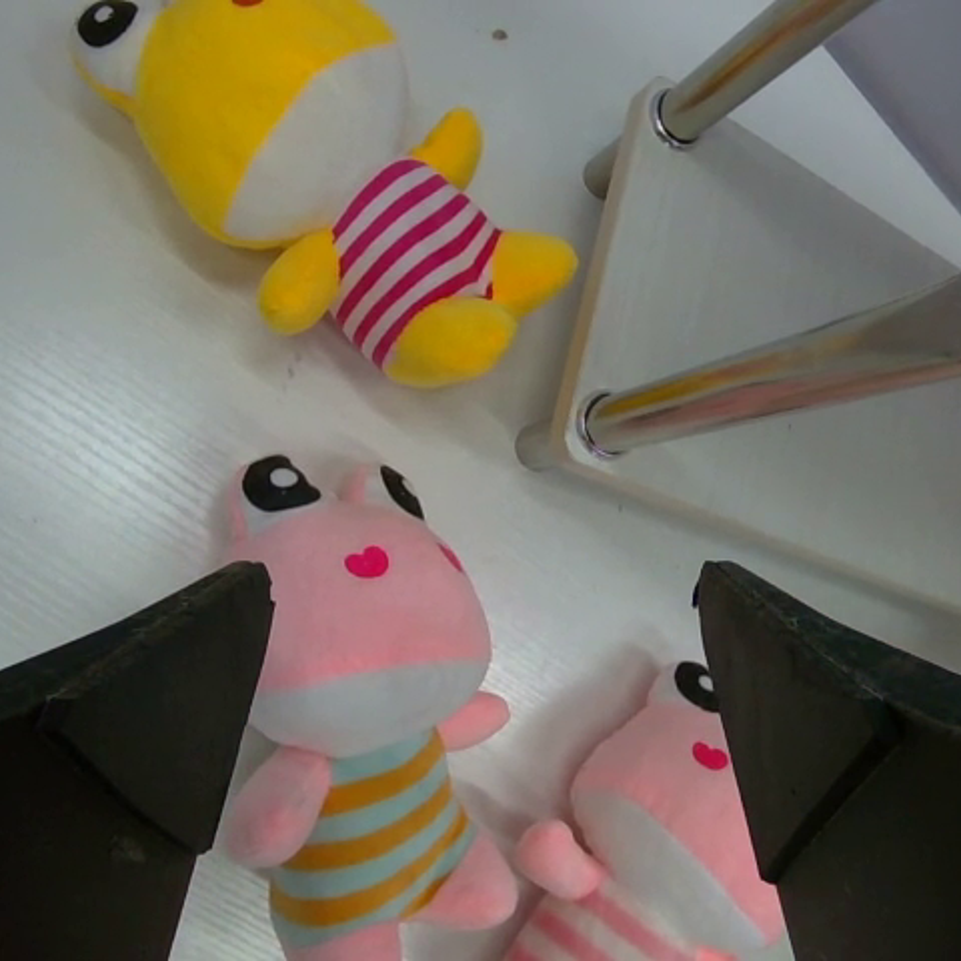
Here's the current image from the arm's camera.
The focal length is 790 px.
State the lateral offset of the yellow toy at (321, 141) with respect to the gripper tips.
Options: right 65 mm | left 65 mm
left 65 mm
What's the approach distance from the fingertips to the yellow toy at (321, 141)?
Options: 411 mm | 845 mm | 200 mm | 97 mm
200 mm
